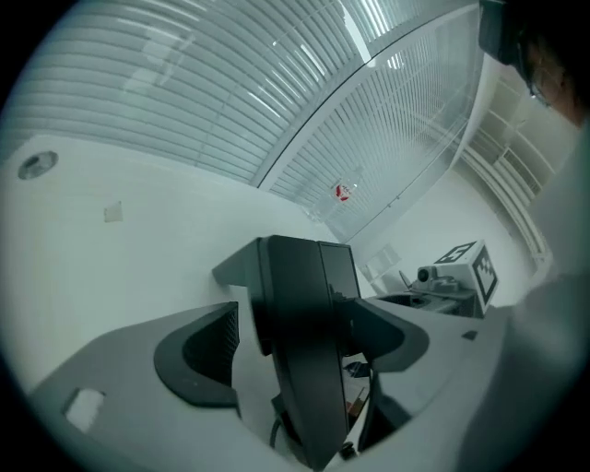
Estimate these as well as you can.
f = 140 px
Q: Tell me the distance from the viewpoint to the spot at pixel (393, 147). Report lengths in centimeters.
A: around 51.7 centimeters
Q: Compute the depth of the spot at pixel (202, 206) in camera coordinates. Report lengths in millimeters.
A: around 188 millimeters
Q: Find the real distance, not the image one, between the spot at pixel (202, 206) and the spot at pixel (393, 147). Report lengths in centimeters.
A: around 78.6 centimeters
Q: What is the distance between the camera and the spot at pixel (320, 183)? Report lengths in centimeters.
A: around 52.7 centimeters
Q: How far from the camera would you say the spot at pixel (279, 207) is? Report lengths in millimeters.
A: around 376 millimeters
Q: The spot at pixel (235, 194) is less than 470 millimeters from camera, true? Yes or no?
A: yes
